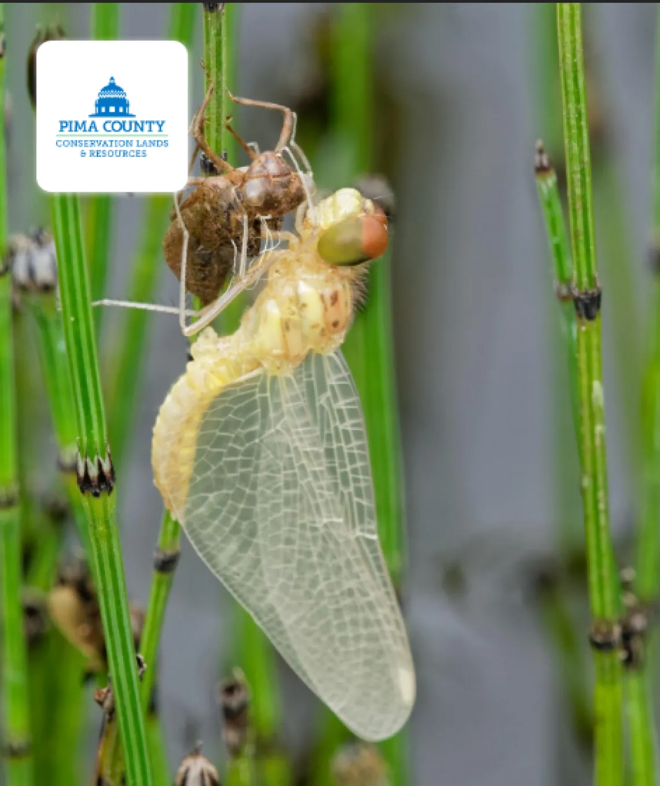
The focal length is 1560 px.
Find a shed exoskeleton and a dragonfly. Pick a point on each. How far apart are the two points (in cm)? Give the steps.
Shed exoskeleton: at (232, 206), depth ≈ 10.5 cm
Dragonfly: at (293, 467), depth ≈ 12.3 cm
Difference in the image plane ≈ 1.9 cm
Depth difference = 12.3 − 10.5 = 1.8 cm
Straight-line distance = √(difference in the image plane² + depth difference²) = √(1.9² + 1.8²) = 2.6 cm
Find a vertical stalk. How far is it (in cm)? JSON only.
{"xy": [590, 410], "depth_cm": 11.1}
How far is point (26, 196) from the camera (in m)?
0.15
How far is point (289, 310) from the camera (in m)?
0.12
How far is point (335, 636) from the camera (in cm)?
12.4
